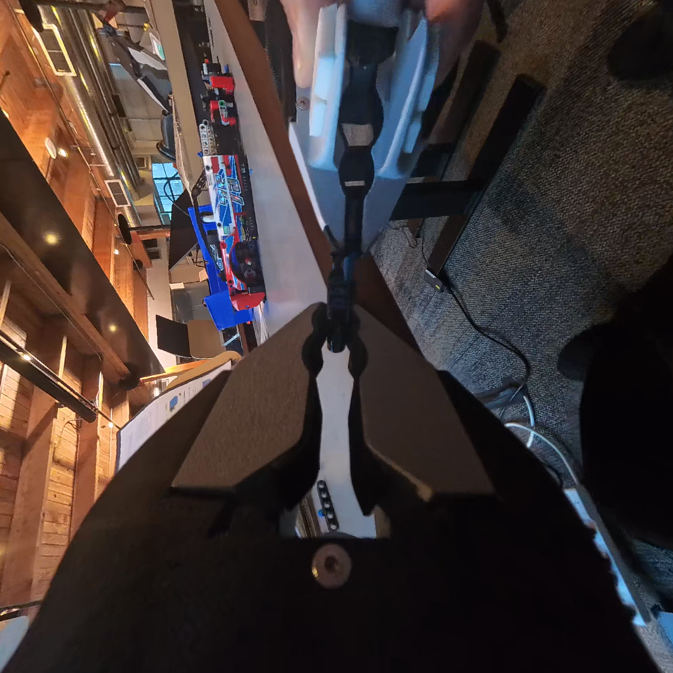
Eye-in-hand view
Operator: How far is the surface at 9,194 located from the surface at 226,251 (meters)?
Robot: 5.046 m.
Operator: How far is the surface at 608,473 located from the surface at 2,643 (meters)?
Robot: 3.786 m.
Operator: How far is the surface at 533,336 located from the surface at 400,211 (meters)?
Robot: 0.485 m.
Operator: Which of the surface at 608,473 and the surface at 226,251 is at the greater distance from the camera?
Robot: The surface at 226,251.
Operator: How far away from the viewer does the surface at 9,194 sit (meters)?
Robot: 3.691 m.
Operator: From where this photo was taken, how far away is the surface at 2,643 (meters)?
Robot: 2.234 m.
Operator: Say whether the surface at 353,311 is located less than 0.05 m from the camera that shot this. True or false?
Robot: False.
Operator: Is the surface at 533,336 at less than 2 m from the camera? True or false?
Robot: True.
